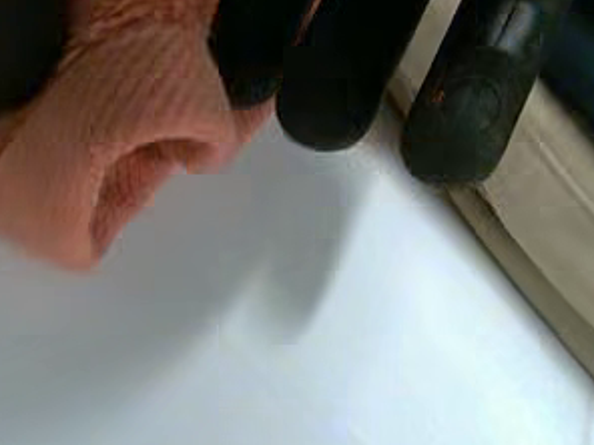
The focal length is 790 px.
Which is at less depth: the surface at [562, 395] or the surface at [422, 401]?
the surface at [422, 401]
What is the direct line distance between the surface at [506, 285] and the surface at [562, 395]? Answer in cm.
around 2.8 centimeters
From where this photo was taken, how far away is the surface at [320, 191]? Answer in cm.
around 17.1 centimeters
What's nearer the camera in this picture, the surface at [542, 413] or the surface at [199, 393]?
the surface at [199, 393]
